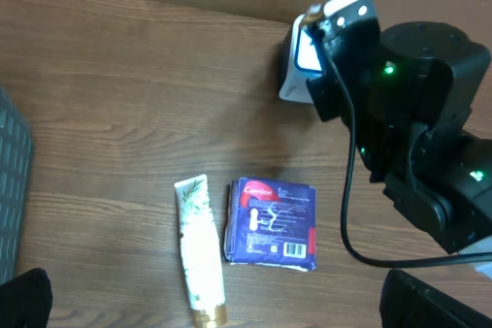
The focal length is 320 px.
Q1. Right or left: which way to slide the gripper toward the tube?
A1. left

